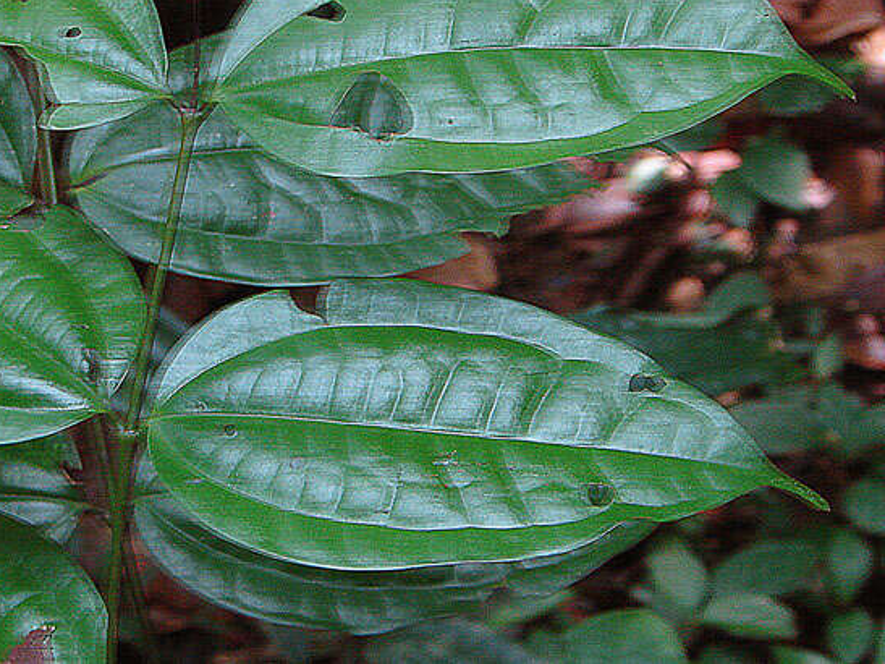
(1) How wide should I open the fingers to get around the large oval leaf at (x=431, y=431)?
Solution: around 63 mm
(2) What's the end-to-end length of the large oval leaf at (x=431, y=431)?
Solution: around 155 mm
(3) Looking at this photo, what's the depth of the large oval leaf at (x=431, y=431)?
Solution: around 347 mm
